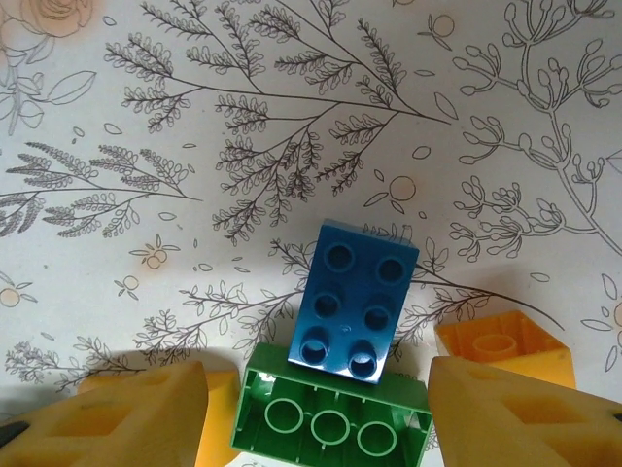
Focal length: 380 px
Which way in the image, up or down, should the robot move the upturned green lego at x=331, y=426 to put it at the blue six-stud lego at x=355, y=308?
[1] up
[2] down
1
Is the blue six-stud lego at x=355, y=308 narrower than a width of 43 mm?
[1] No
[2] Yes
2
